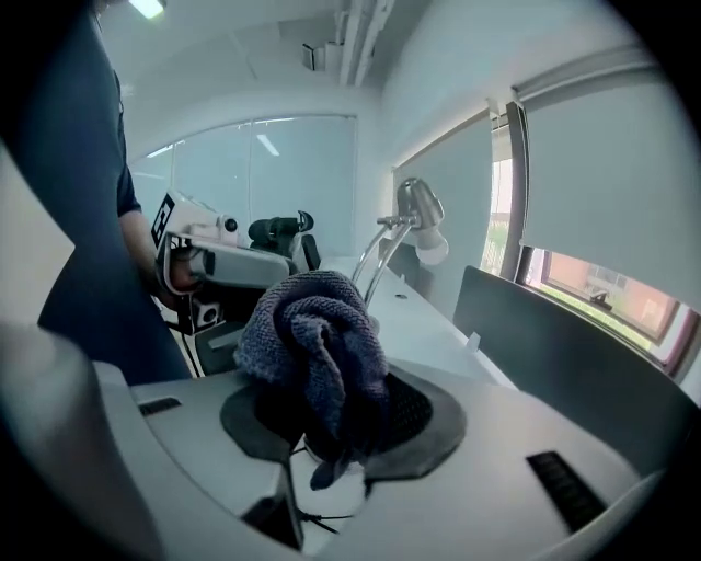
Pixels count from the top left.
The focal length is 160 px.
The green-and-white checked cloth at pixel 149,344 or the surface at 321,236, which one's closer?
Not visible.
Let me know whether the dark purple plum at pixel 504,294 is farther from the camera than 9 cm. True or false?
Not in this picture.
